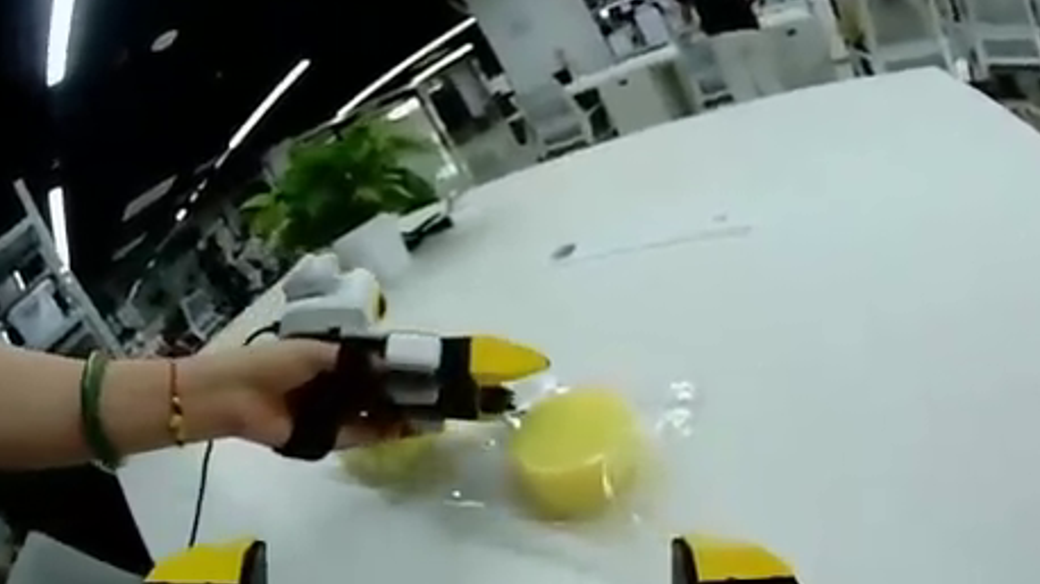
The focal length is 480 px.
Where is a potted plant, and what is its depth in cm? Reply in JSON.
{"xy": [344, 178], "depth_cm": 81.8}
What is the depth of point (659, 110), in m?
2.698
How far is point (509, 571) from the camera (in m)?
0.251
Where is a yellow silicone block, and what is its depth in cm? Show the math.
Position in the image: (577, 446)
Edges: (516, 474), (639, 433)
Span in pixels = √((639 - 516)² + (474 - 433)²) = 130 px
Real span ≈ 7.4 cm
Depth = focal length · real span / span in pixels = 480 · 7.4 / 130 = 27.3 cm
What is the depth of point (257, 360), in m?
0.283
